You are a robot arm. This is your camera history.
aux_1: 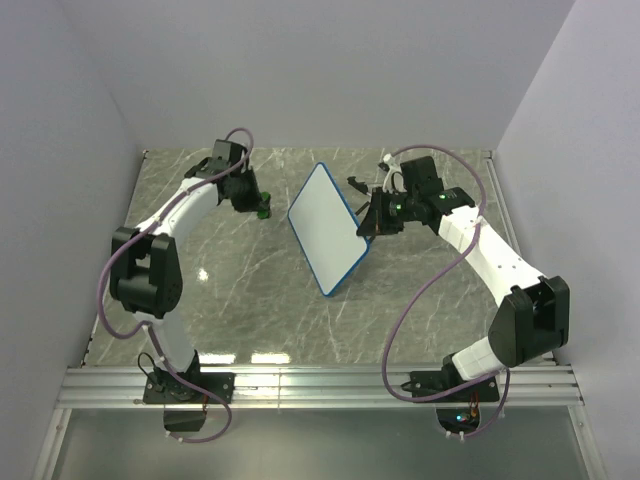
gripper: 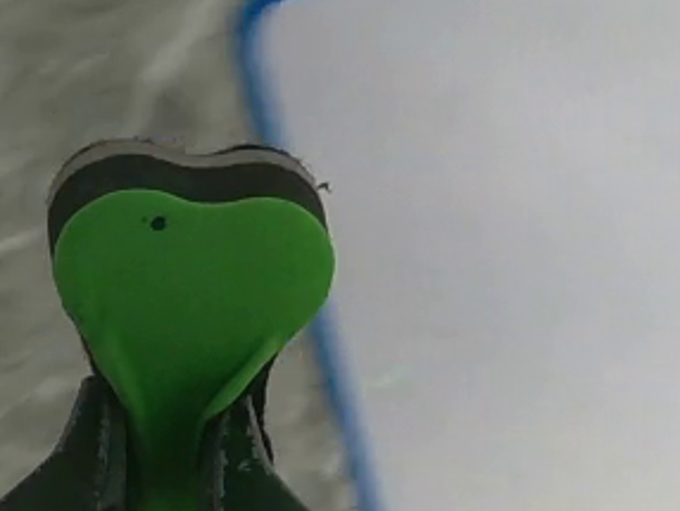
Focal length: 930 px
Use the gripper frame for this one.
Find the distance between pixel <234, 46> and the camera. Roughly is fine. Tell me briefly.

That's 25 centimeters.

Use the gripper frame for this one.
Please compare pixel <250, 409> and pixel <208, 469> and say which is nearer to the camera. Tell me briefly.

That would be pixel <208, 469>.

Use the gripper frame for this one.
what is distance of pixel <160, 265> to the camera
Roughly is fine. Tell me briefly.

12 centimeters, roughly.

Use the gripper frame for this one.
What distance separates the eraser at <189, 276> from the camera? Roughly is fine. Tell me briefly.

About 12 centimeters.

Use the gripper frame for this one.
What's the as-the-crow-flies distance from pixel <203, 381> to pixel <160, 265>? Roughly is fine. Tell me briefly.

Somewhere around 2 centimeters.

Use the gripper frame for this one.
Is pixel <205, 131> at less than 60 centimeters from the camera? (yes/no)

Yes

